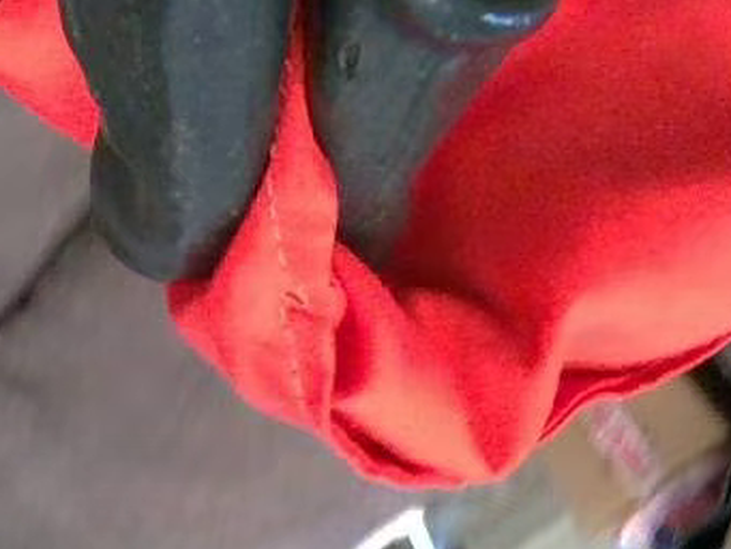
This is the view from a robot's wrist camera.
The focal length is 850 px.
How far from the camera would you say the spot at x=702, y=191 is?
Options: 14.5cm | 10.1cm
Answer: 10.1cm
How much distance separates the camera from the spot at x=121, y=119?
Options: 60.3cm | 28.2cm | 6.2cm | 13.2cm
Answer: 6.2cm
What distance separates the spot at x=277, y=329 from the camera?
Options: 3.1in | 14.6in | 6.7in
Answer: 3.1in
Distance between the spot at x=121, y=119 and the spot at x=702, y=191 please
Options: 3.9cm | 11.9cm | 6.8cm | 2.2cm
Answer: 6.8cm
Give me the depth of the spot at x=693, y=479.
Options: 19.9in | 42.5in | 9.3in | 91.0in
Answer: 42.5in
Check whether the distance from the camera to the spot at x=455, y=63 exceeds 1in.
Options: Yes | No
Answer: Yes
